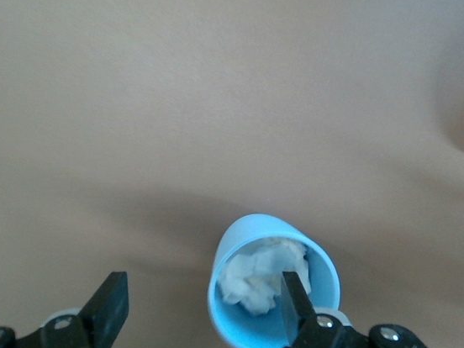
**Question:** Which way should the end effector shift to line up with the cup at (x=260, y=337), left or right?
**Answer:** right

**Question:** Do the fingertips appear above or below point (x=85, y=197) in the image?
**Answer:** Below.

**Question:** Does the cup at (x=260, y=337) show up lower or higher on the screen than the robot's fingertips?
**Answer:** Lower.

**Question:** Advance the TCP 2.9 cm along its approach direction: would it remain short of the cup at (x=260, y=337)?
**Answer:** Yes.

